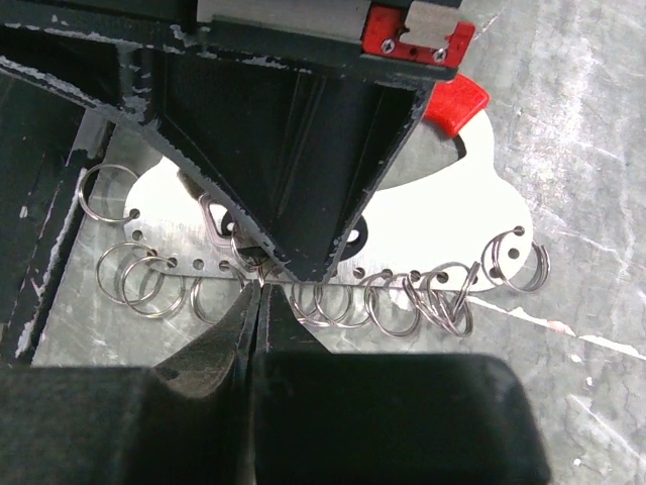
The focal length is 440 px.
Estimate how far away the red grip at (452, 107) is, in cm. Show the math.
Physical span ≈ 2.1 cm
Edge pixels: (439, 126), (472, 81)
Apparent span = √((472 − 439)² + (126 − 81)²) = 56 px
Depth = focal length × physical span / apparent span = 440 × 2.1 / 56 = 16.5 cm
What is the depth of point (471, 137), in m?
0.164
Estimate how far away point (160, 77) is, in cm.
9.5
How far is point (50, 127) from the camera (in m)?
0.177
